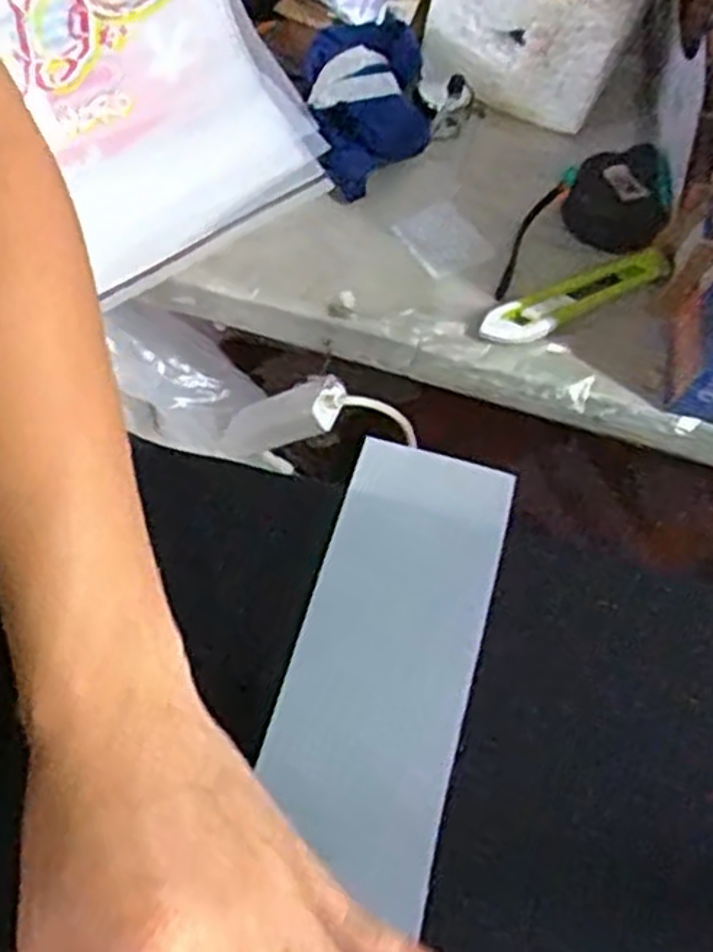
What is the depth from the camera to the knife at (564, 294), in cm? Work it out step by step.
Edges: (478, 337), (667, 260)
Real size parallel to the image plane ≈ 13.8 cm
Apparent size = √((667 - 478)² + (337 - 260)²) = 204 px
Focal length ≈ 930 px
Distance = focal length × real size / apparent size = 930 × 13.8 / 204 = 62.9 cm
